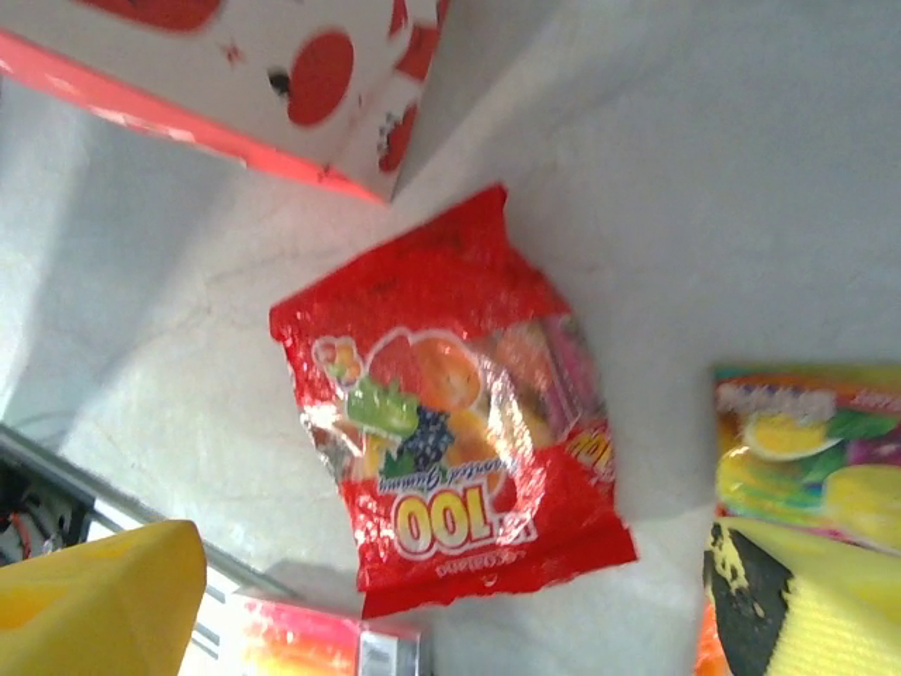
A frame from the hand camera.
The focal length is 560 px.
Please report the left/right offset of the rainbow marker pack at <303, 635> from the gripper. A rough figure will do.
Estimate: 83 millimeters to the left.
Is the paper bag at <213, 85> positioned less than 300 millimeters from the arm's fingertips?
yes
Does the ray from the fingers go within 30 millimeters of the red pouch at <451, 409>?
no
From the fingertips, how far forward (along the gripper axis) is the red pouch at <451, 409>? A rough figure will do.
About 132 millimeters.
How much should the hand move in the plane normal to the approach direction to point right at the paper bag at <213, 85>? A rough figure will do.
Move 74 millimeters to the left and 68 millimeters up.
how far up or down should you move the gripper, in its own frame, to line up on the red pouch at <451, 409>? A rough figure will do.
It's 59 millimeters down.
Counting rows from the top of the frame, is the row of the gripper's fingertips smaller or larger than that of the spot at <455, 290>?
The row number is larger for the gripper's fingertips.
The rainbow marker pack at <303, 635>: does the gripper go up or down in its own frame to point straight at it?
The gripper should go down.
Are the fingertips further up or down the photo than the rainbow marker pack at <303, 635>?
In the photo, the fingertips appear further up.
